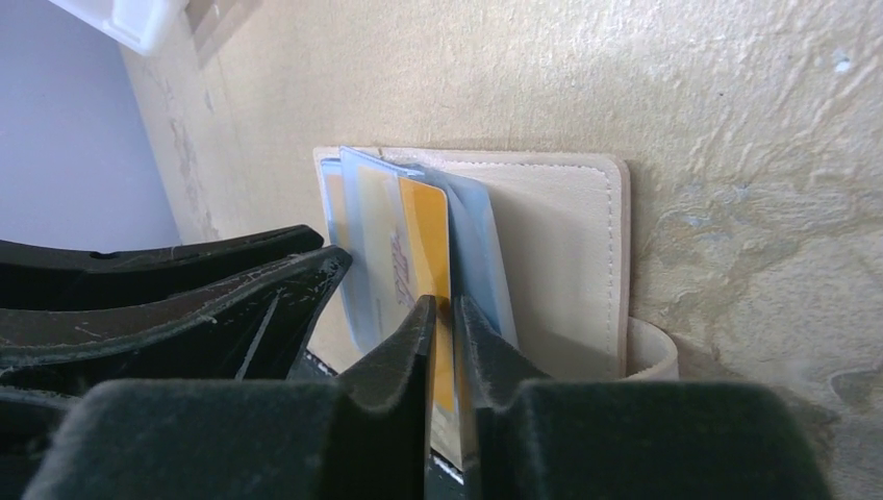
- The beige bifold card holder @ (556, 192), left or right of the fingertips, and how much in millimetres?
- right: 29 mm
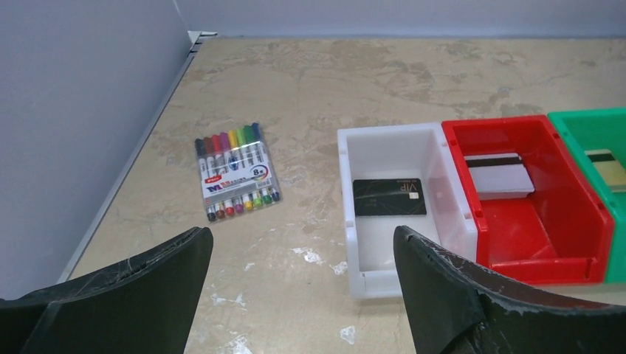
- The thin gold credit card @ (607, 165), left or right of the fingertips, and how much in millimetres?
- right: 367 mm
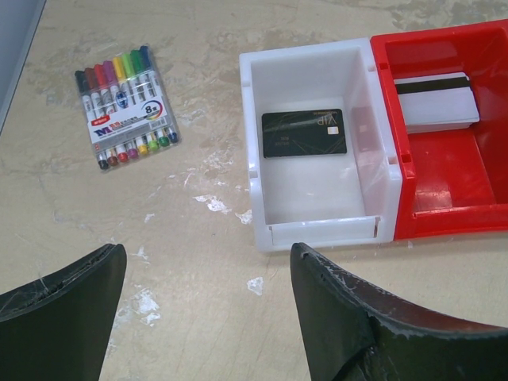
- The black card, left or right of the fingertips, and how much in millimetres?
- right: 92 mm
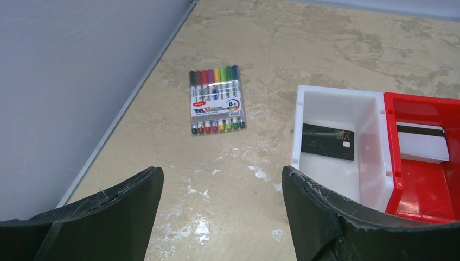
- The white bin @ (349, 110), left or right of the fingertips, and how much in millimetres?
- right: 188 mm
